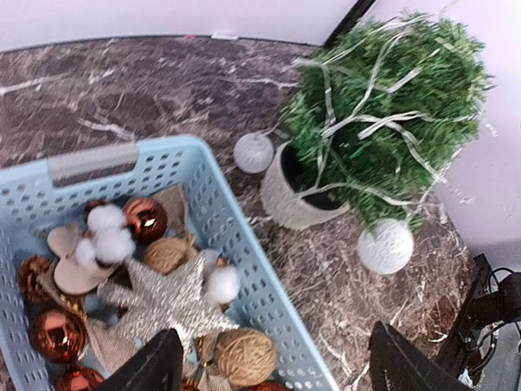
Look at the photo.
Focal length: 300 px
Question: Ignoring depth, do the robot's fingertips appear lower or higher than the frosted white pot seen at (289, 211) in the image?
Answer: In the image, the robot's fingertips appear lower than the frosted white pot seen at (289, 211).

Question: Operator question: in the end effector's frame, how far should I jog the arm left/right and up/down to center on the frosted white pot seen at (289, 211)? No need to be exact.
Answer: Move the gripper 2 centimetres right and 8 centimetres down.

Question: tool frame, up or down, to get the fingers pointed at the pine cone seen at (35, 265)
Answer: In the gripper's frame, pointing straight at the pine cone seen at (35, 265) requires the gripper to move down.

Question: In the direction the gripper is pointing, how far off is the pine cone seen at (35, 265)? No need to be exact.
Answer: I'd say 8 centimetres.

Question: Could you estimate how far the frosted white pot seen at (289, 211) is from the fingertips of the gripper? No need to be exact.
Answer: About 25 centimetres.

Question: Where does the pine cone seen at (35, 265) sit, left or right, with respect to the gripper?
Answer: From what I can see, left.

